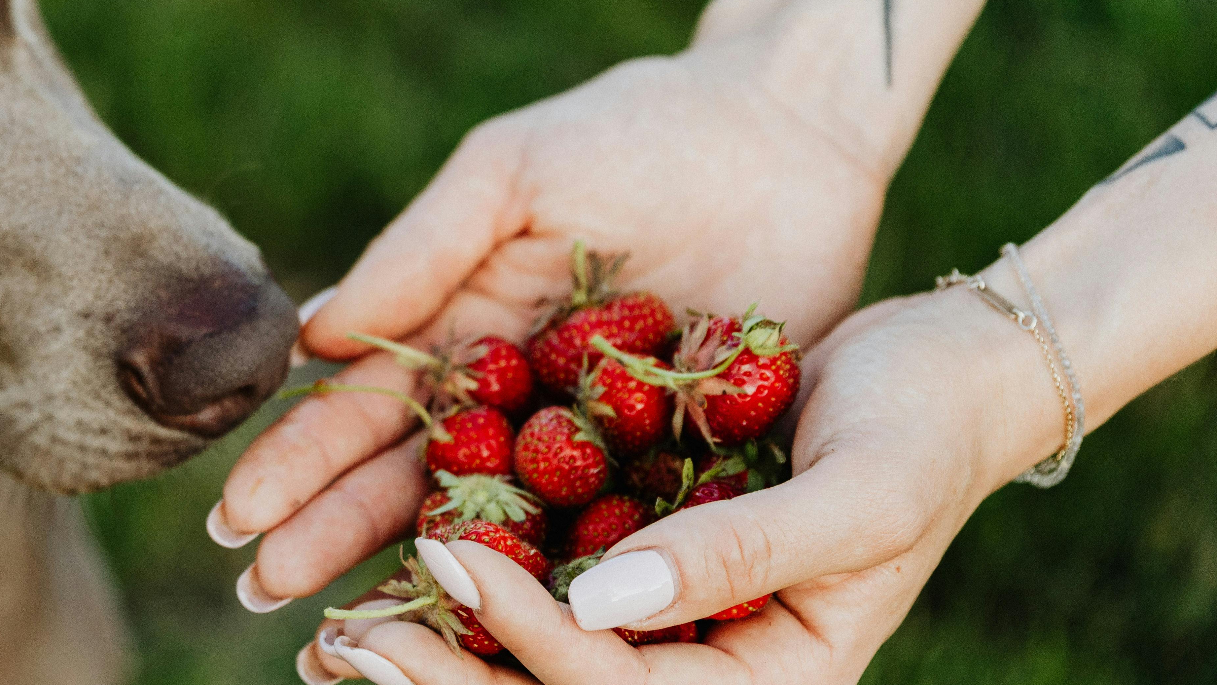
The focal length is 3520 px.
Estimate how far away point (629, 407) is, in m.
0.770
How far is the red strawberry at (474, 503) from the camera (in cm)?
76.2
